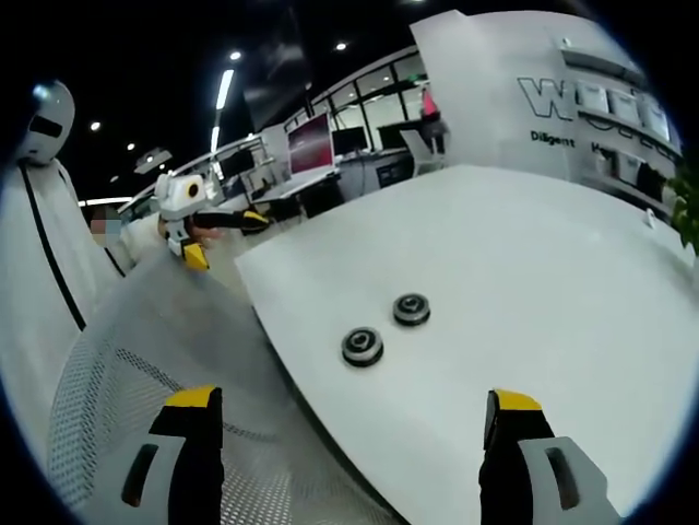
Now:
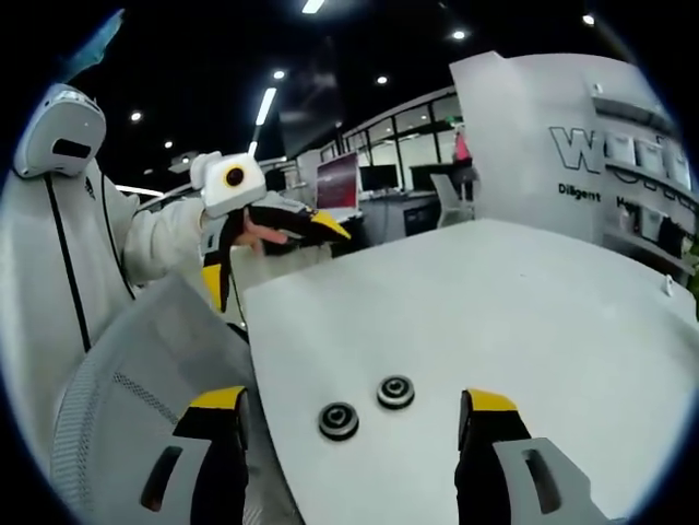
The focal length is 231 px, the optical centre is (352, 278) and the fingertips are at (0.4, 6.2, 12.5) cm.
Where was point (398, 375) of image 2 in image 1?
[412, 293]
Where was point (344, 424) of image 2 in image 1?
[368, 347]
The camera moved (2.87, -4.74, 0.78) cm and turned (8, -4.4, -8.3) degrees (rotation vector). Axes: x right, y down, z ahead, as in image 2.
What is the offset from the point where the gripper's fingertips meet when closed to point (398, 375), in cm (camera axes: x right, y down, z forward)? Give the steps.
Match in image 1: (412, 293)
Lens distortion: too large to triangulate
Depth ~ 25.0 cm
Right of the camera ~ 5.3 cm
Down from the camera ~ 11.4 cm
From the fingertips = (right, down, depth) - fingertips = (5.3, 11.4, 25.0) - (0.4, 6.2, 12.5) = (4.9, 5.2, 12.5) cm
Between the fingers? no
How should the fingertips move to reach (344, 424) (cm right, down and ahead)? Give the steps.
Match in image 1: (368, 347)
Lens distortion: too large to triangulate
Depth ~ 20.1 cm
Right of the camera ~ -0.8 cm
Down from the camera ~ 14.8 cm
From the fingertips = (right, down, depth) - fingertips = (-0.8, 14.8, 20.1) - (0.4, 6.2, 12.5) = (-1.2, 8.6, 7.6) cm
Between the fingers? no
